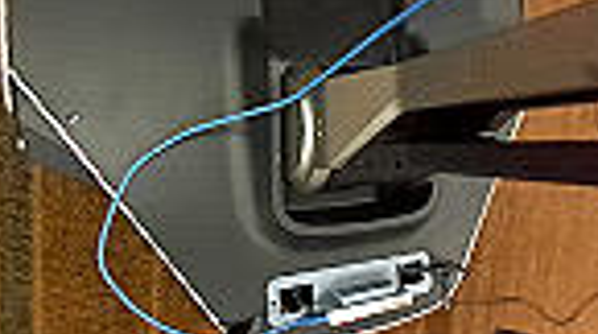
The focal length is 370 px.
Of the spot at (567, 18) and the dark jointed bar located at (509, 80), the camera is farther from the dark jointed bar located at (509, 80).
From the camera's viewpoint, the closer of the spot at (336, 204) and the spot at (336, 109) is the spot at (336, 109).
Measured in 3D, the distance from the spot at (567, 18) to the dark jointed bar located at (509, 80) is 33 mm.
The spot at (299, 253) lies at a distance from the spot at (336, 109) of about 179 mm.
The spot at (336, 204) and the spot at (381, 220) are 68 mm apart.
